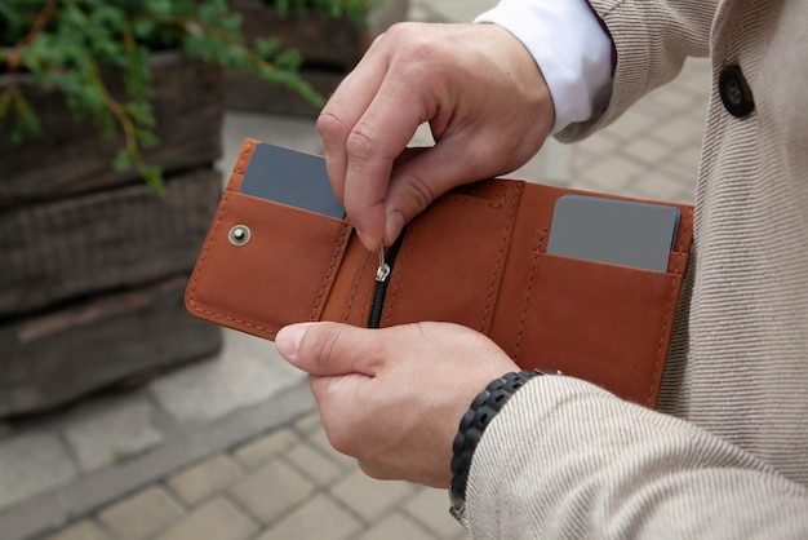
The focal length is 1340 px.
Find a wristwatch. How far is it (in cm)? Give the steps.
Position in the image: (475, 433)
Opposite edges: (449, 512), (506, 373)
Span in the image = √((506 - 449)² + (512 - 373)²) = 150 px
Physical span ≈ 6.0 cm
Distance = focal length × physical span / span in the image = 1340 × 6.0 / 150 = 53.6 cm
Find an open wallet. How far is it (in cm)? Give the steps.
Position in the image: (457, 275)
Opposite edges: (202, 252), (678, 299)
Span in the image = √((678 - 202)² + (299 - 252)²) = 478 px
Physical span ≈ 22.0 cm
Distance = focal length × physical span / span in the image = 1340 × 22.0 / 478 = 61.7 cm
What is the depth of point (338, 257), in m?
0.628
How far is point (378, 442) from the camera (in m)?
0.574
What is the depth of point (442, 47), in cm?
60.6
